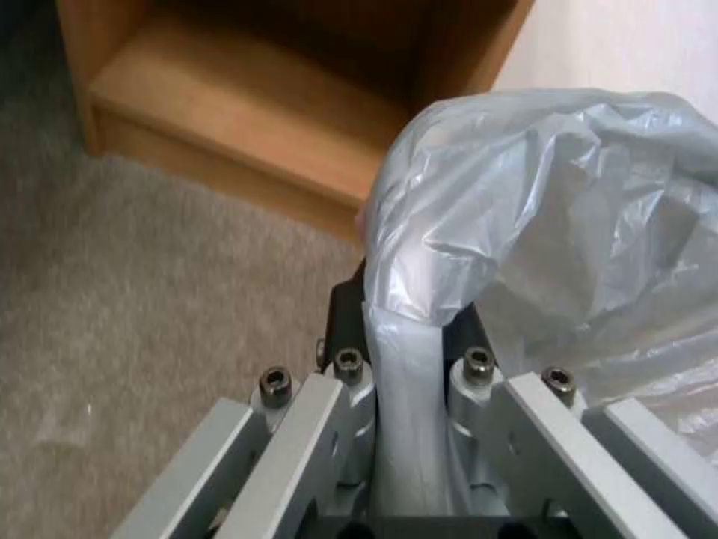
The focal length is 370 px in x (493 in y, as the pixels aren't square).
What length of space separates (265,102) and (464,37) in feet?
0.798

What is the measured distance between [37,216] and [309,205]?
0.274 m

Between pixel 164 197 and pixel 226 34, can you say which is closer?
pixel 164 197

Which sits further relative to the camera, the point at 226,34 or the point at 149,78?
the point at 226,34

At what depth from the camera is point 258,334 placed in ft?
1.265

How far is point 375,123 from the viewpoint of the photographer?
51.8 centimetres

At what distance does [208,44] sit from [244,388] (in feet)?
1.098

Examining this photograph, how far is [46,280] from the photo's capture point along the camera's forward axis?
336 mm

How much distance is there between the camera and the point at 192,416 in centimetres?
32.8

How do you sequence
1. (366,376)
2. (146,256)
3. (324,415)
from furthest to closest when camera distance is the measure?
(146,256)
(366,376)
(324,415)

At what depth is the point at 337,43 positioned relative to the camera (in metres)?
0.588

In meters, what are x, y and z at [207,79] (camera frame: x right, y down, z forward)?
(-0.183, -0.173, 0.438)

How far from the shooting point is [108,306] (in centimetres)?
34.6

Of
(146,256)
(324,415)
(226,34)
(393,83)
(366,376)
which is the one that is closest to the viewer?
(324,415)

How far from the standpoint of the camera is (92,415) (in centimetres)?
30.1

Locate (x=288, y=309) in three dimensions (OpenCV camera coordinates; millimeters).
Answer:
(-79, 32, 411)

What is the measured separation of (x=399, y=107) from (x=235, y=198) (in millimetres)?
267

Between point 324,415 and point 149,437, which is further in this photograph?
point 149,437

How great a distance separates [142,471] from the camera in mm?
296

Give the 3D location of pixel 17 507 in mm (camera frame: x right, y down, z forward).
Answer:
(-245, 127, 261)

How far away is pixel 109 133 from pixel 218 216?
134 mm

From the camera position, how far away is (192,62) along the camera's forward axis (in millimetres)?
442

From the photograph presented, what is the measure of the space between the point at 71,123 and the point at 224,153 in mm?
183
